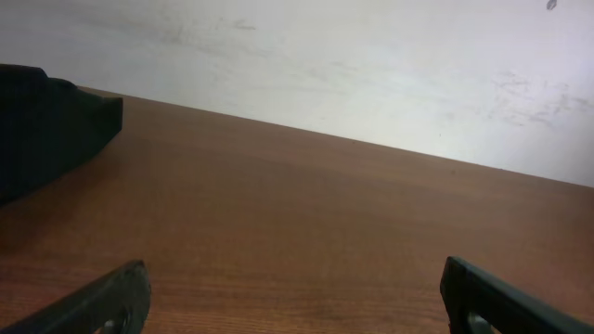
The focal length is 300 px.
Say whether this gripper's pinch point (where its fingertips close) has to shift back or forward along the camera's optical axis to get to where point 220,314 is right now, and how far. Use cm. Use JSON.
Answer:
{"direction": "forward", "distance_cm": 15.9}

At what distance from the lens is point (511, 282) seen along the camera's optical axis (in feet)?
1.245

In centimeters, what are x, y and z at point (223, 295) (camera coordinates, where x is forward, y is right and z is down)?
(27.0, -6.7, 11.5)

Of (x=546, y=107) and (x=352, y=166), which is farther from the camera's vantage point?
(x=546, y=107)

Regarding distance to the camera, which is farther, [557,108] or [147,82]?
[557,108]

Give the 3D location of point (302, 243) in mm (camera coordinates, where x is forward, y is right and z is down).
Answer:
(351, 5, 88)

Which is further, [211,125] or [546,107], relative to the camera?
[546,107]

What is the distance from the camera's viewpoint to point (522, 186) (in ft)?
2.182

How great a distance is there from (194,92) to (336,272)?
0.434 meters

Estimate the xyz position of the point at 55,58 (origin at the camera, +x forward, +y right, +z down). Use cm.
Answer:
(52.9, -43.1, -19.3)

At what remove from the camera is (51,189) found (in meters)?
0.327

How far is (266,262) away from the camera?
1.028 ft

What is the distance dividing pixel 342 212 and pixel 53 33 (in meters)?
0.568

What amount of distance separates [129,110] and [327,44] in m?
0.370

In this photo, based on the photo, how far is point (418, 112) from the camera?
63.1 cm

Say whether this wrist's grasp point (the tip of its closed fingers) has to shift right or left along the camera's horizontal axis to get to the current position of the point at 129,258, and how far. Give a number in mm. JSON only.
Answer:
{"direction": "left", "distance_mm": 156}

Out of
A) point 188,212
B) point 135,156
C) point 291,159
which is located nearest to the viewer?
point 188,212

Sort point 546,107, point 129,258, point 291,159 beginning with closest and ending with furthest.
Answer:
point 129,258
point 291,159
point 546,107

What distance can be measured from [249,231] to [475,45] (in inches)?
21.46

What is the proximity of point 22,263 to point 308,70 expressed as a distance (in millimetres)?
486

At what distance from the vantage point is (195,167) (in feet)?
1.405

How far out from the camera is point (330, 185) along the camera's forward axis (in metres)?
0.475

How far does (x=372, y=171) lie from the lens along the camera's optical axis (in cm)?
55.0

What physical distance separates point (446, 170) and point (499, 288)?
2.054ft

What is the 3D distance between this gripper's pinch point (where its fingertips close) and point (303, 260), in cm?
24.3

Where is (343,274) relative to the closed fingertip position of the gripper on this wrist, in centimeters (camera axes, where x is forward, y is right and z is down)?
(23.1, 5.1, 8.2)

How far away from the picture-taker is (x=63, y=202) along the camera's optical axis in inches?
12.39
